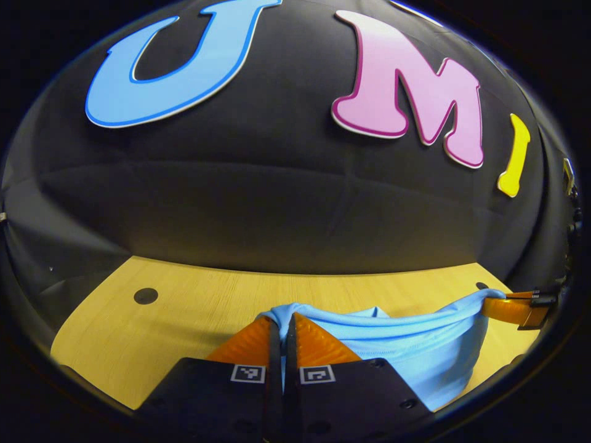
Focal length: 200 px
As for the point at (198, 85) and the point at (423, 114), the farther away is the point at (423, 114).
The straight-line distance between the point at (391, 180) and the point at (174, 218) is 341 mm.
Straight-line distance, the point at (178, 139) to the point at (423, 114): 348 mm.
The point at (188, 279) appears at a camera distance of 344 mm.
